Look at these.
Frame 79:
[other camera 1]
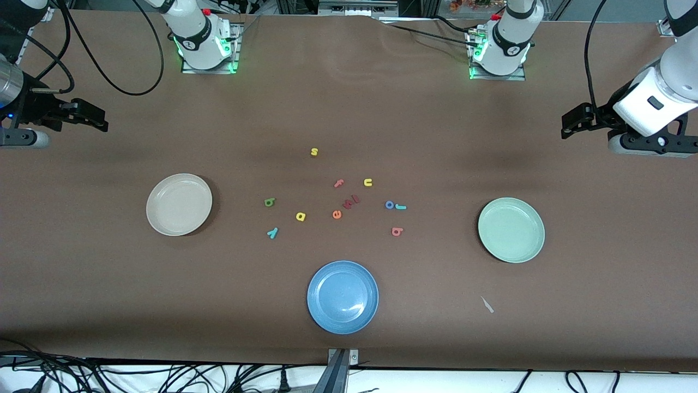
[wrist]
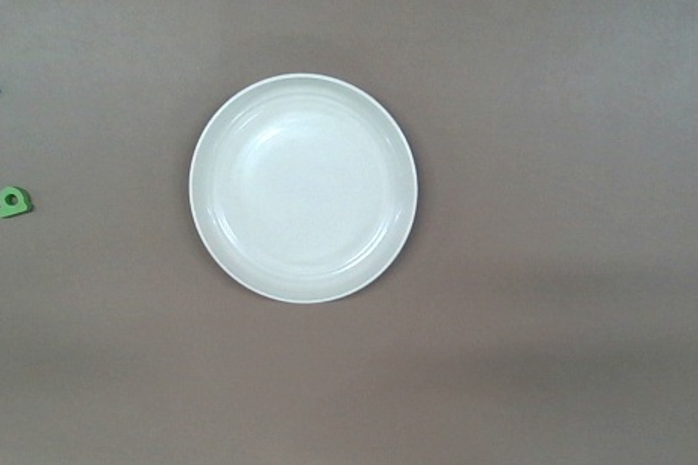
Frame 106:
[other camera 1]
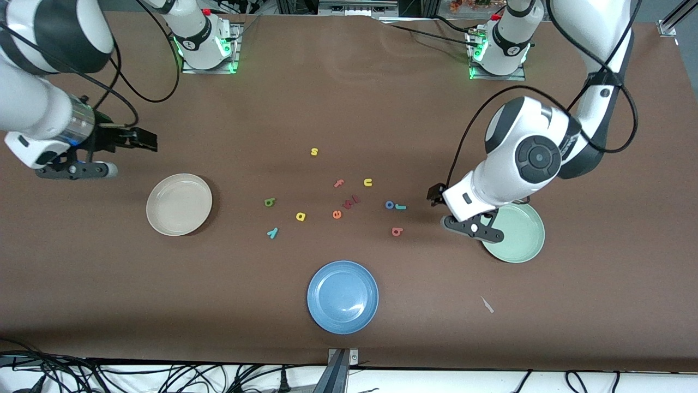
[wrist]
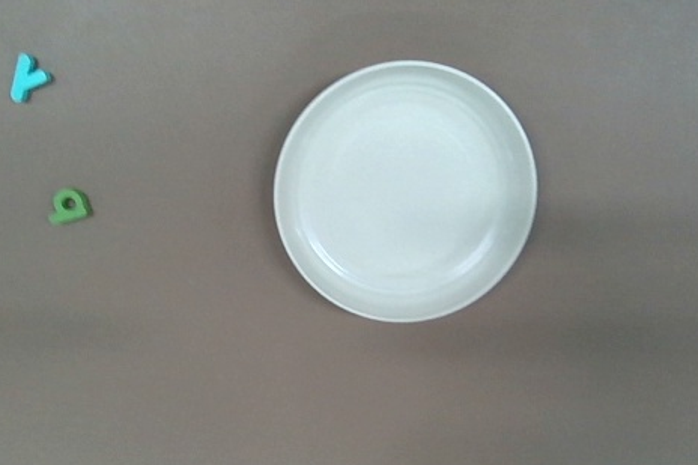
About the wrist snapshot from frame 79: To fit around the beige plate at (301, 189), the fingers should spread 19.9 centimeters.
